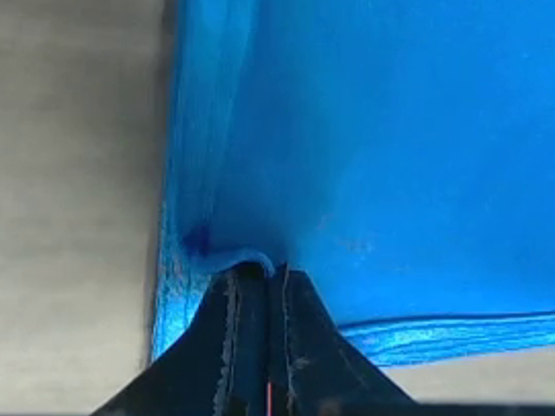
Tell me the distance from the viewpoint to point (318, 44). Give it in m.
0.124

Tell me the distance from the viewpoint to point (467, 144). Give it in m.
0.149

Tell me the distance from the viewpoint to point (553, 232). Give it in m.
0.176

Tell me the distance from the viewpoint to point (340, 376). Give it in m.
0.091

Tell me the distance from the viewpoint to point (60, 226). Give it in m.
0.130

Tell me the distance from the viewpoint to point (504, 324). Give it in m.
0.192

